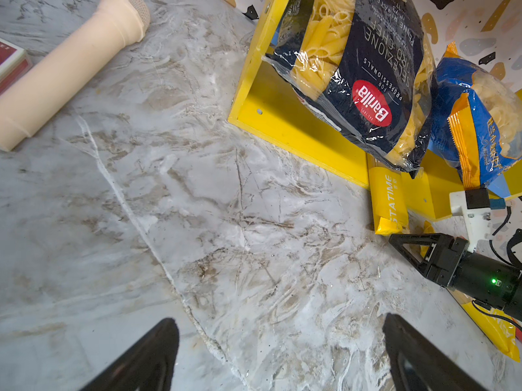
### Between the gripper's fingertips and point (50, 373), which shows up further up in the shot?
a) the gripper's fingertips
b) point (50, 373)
a) the gripper's fingertips

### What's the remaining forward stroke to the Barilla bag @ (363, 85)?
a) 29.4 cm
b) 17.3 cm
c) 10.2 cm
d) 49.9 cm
b) 17.3 cm

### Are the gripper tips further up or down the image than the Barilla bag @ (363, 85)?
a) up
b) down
b) down

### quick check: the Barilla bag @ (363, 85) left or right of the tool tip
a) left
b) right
b) right

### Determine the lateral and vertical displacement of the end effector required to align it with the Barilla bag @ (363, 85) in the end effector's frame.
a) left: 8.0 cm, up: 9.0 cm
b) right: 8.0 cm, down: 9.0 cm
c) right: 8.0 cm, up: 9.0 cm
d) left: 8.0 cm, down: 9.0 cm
c) right: 8.0 cm, up: 9.0 cm

